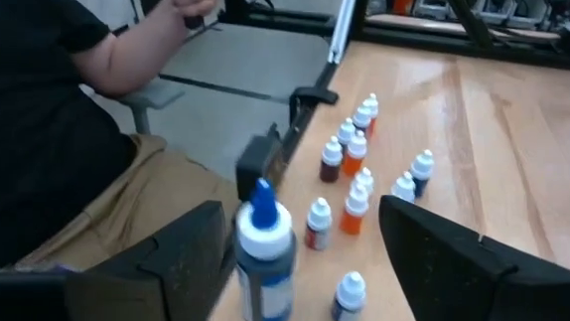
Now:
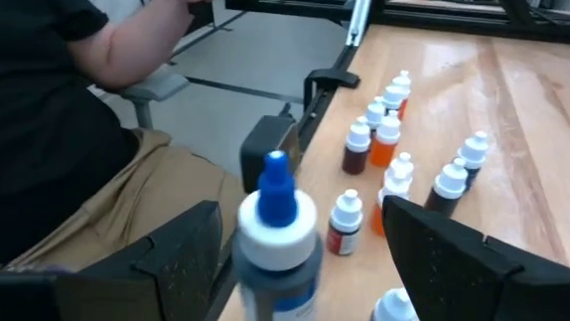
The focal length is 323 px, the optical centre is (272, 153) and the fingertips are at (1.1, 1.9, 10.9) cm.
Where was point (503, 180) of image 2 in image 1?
[450, 188]
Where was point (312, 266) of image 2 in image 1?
[288, 257]
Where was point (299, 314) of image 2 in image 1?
[280, 291]
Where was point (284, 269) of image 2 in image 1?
[270, 260]
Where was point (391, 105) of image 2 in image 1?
[361, 124]
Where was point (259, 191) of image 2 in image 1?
[253, 207]
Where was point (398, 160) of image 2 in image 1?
[361, 174]
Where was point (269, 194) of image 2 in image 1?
[260, 209]
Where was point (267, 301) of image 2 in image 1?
[257, 281]
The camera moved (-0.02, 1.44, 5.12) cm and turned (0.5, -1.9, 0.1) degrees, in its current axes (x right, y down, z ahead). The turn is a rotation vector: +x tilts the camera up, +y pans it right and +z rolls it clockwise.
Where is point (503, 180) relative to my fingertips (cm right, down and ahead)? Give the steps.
Match in image 1: (450, 188)
Lens distortion: small
Without the rotation = (450, 188) rotated by (-0.5, 1.9, -0.1) degrees = (464, 191)
Disparity in x = 464 - 503 = -39 px
Pixels from centre = 464 - 272 = 192 px
Depth = (focal length × move right - pixels from centre × move ahead) / disparity = (323 × (-0.02) - 192 × 5.12) / (-39) = (-6.46 - 983.04) / (-39) = -989.5 / (-39) = 25.4 cm
Right of the camera ≈ 18.4 cm
Down from the camera ≈ 2.1 cm
Offset = (right, down, depth) - fingertips = (18.4, 2.1, 25.4) - (1.1, 1.9, 10.9) = (17.3, 0.2, 14.5) cm
Would the fingertips close on that exact spot? no
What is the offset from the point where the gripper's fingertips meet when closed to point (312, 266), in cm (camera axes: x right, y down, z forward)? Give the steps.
Match in image 1: (288, 257)
Lens distortion: small
Without the rotation = (288, 257) rotated by (-0.5, 1.9, -0.1) degrees = (299, 260)
Disparity in x = 299 - 312 = -13 px
Pixels from centre = 299 - 272 = 27 px
Depth = (focal length × move right - pixels from centre × move ahead) / disparity = (323 × (-0.02) - 27 × 5.12) / (-13) = (-6.46 - 138.24) / (-13) = -144.7 / (-13) = 11.1 cm
Right of the camera = (x - centre x) × depth / focal length = (312 - 272) × 11.1 / 323 = 1.4 cm
Down from the camera = (y - centre y) × depth / focal length = (266 - 153) × 11.1 / 323 = 3.9 cm
Offset = (right, down, depth) - fingertips = (1.4, 3.9, 11.1) - (1.1, 1.9, 10.9) = (0.3, 2.0, 0.2) cm
Would the fingertips close on that exact spot? no
